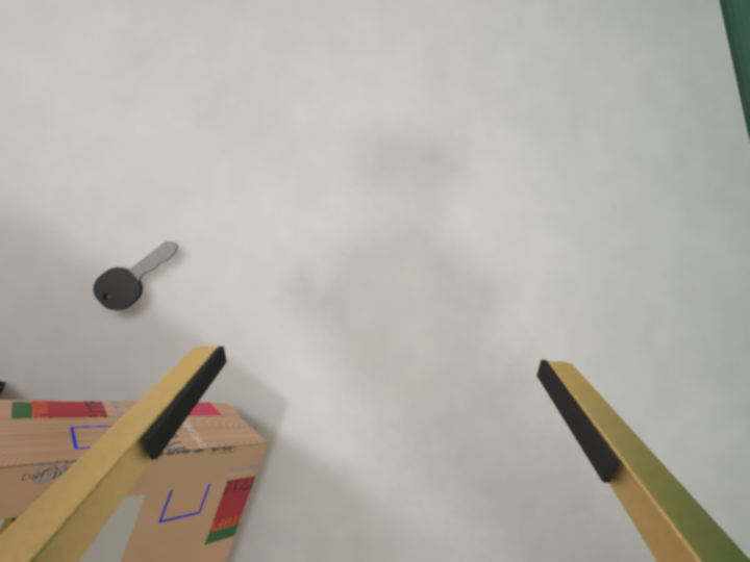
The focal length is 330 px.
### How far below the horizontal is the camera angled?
83°

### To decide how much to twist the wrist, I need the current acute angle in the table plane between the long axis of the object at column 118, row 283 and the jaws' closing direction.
44°

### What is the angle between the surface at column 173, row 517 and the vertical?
47°

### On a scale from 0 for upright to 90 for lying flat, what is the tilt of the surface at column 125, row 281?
90°

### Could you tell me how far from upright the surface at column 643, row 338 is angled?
90°

